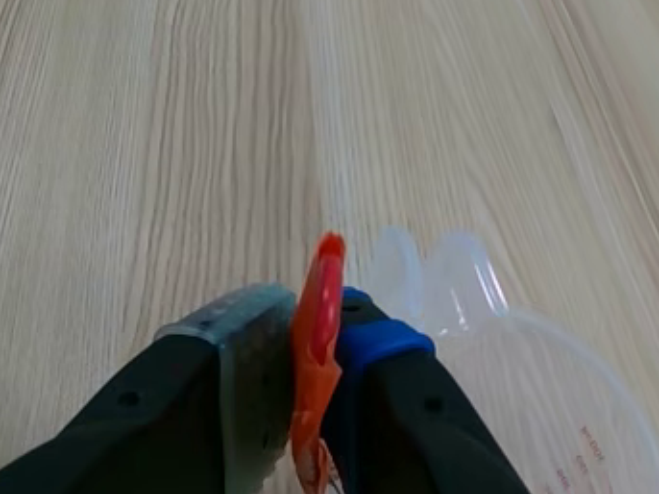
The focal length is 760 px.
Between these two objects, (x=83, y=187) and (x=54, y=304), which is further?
(x=83, y=187)

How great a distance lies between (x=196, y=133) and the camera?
1.182ft

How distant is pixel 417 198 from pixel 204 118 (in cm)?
10.9

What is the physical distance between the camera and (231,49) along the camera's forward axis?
0.406 meters

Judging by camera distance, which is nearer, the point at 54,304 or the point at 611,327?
the point at 54,304

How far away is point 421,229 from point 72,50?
0.636ft

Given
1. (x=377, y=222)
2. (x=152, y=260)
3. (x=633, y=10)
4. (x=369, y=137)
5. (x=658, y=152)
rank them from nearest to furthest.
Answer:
(x=152, y=260), (x=377, y=222), (x=369, y=137), (x=658, y=152), (x=633, y=10)

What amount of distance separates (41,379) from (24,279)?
4.5cm

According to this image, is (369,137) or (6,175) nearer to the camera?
(6,175)

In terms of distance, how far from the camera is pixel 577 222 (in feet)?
1.207

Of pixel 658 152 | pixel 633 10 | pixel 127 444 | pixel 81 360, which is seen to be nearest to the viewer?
pixel 127 444

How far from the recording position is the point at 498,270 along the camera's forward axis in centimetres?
33.8

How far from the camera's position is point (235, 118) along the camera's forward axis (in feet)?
1.221

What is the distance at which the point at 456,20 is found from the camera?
464 mm

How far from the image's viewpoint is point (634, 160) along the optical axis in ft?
1.339

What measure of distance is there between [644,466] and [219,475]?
0.130m

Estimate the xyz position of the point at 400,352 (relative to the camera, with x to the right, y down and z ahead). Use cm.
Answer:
(1.0, 1.5, 10.4)

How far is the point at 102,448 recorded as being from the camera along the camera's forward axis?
3.12 inches

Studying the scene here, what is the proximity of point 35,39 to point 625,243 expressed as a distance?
1.008 ft

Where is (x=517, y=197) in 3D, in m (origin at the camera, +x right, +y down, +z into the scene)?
(0.094, -0.025, 0.372)

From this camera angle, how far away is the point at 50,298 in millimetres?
289

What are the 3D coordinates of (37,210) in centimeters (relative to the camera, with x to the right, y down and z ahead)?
(-11.9, -1.4, 31.5)

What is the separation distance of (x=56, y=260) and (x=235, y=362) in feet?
0.705
